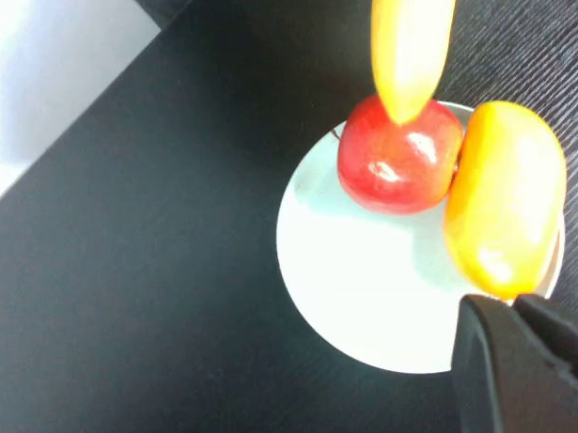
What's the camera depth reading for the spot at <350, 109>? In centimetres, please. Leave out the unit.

45.8

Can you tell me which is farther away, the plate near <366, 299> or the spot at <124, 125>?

spot at <124, 125>

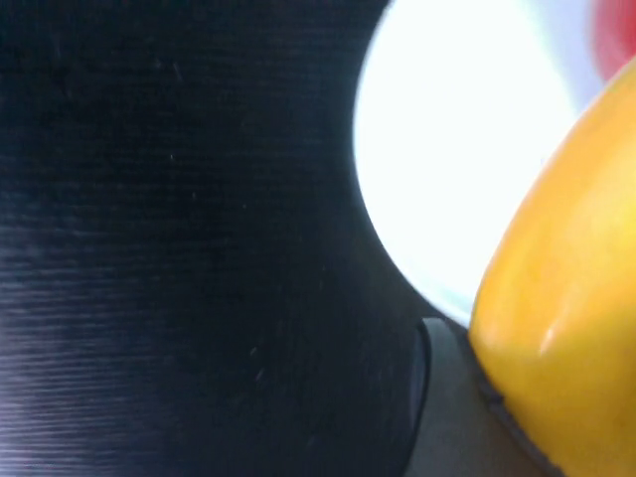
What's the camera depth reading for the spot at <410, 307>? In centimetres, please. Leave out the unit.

28.0

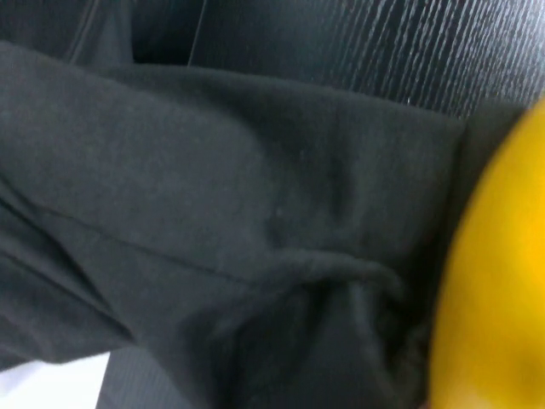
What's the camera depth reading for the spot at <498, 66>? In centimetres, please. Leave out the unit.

28.6

